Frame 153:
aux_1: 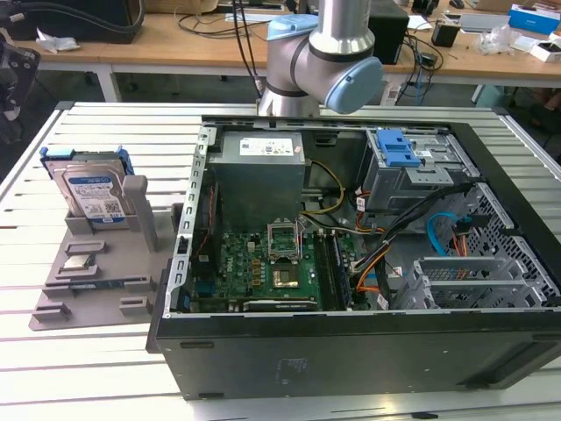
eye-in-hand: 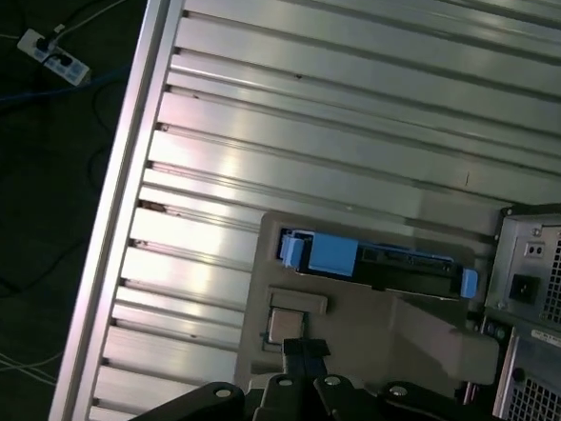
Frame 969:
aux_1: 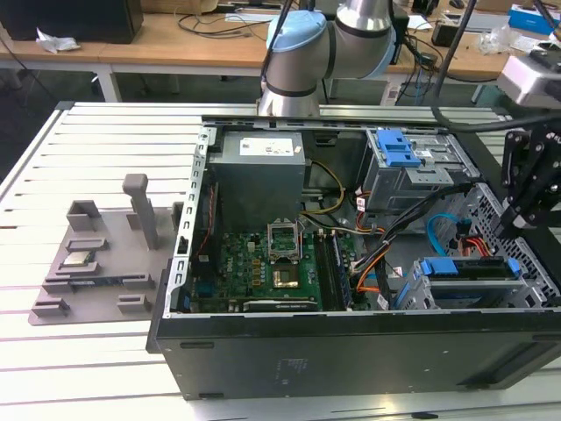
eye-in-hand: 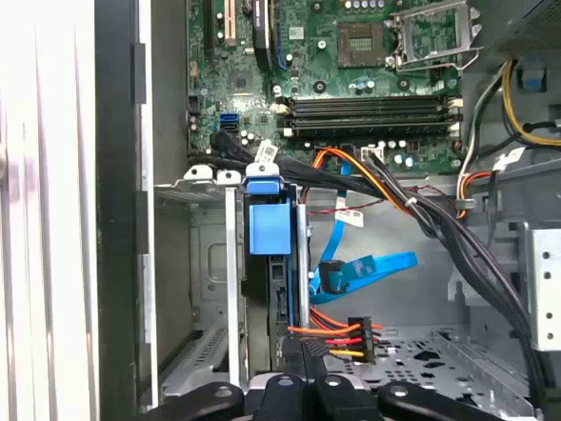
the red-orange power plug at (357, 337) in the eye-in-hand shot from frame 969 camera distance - 0.207 metres
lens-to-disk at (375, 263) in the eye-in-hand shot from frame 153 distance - 0.225 metres
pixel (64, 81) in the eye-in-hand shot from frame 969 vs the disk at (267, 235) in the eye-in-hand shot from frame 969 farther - pixel (64, 81) in the eye-in-hand shot from frame 969
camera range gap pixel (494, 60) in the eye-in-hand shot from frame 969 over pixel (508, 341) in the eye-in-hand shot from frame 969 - 0.049 metres
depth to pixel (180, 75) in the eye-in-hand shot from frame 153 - 0.383 metres
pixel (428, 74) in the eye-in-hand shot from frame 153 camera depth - 0.393 metres
